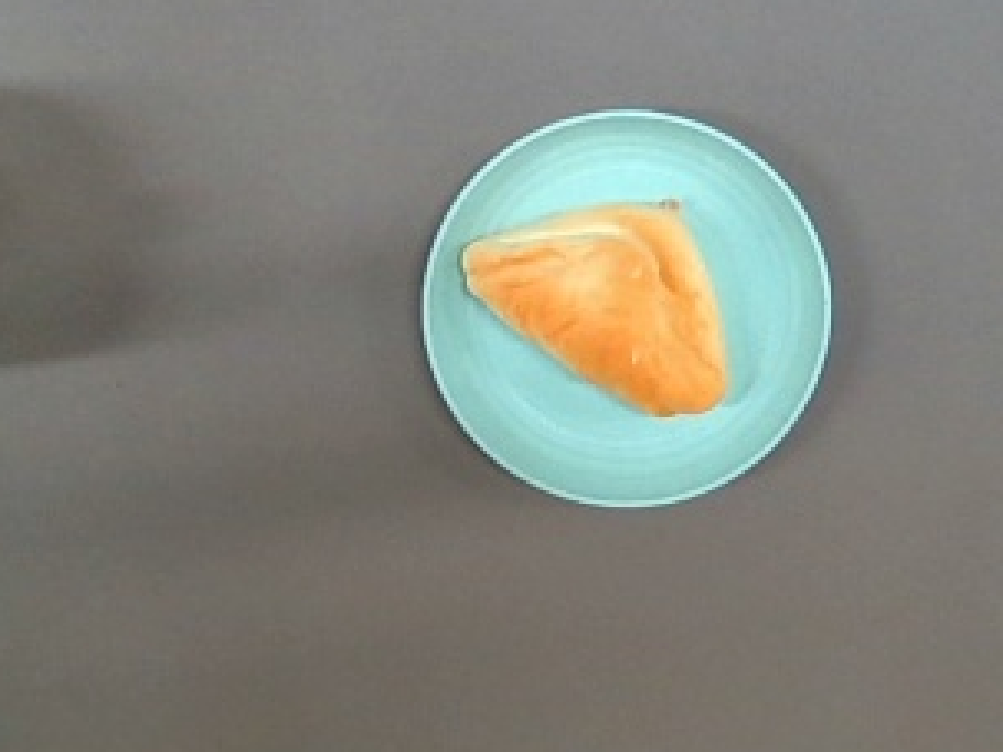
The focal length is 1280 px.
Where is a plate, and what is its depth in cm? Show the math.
Position in the image: (541, 422)
Edge pixels: (422, 308), (829, 308)
Size in pixels = 829 - 422 = 407 px
True size: about 20.1 cm
Depth = focal length * true size / size in pixels = 1280 * 20.1 / 407 = 63.2 cm
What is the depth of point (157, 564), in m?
0.691
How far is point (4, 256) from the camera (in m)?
0.653
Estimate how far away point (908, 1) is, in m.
0.604
